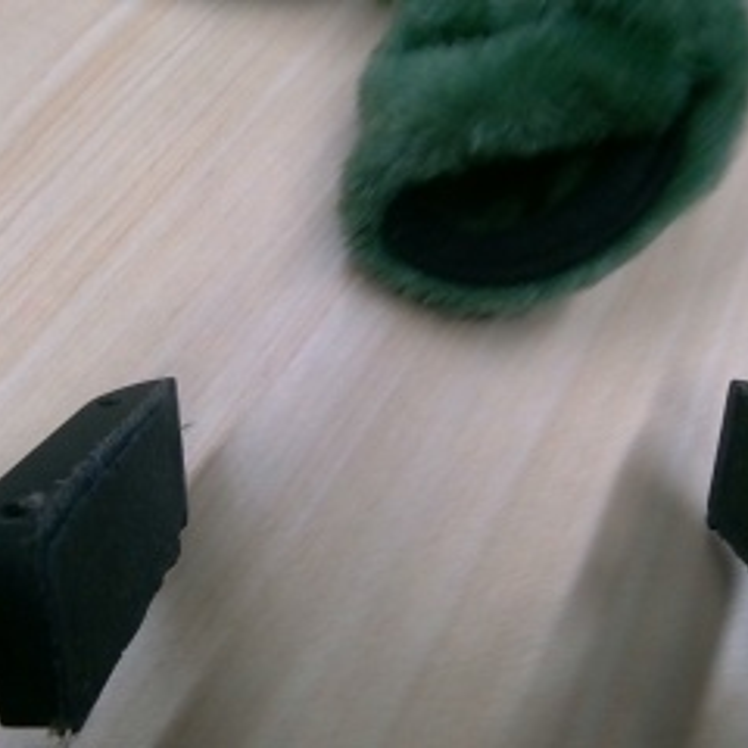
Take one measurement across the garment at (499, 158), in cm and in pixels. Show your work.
Physical size ≈ 5.9 cm
Edges: (347, 158), (727, 158)
Size in pixels = 727 - 347 = 380 px
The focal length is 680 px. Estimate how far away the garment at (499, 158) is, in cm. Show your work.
Distance from the camera = focal length × physical size / size in pixels = 680 × 5.9 / 380 = 10.6 cm
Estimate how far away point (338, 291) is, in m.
0.121
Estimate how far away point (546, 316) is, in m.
0.119
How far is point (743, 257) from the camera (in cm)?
12.4
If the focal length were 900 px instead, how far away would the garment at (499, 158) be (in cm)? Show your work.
Distance from the camera = focal length × physical size / size in pixels = 900 × 5.9 / 380 = 14.0 cm
